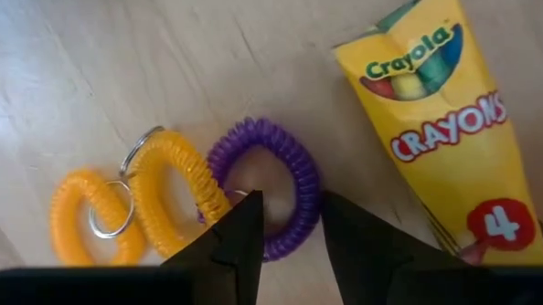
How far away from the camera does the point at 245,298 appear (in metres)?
0.067

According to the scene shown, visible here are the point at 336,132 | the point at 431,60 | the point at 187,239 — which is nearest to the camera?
the point at 431,60

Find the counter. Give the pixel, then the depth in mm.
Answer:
[114,73], 117 mm

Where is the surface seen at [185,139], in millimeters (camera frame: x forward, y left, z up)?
(116, 34, 5)

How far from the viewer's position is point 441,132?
0.075 metres

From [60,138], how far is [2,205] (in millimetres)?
56

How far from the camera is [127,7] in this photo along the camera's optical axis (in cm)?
11.0

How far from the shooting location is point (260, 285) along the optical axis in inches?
4.82

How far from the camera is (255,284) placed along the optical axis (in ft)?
0.267

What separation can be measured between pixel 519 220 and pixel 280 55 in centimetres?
8.2

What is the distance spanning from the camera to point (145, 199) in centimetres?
12.0

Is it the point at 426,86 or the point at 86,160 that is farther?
the point at 86,160

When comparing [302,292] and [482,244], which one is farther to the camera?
[302,292]

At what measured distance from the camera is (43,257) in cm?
14.7

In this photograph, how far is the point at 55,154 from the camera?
13.2 centimetres

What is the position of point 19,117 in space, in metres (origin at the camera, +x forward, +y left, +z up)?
(0.132, 0.114, 0.016)

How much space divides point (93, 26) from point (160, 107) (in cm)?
4.1

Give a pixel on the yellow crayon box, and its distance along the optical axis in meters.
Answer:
[452, 136], 0.074 meters

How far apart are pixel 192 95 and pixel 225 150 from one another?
0.080ft
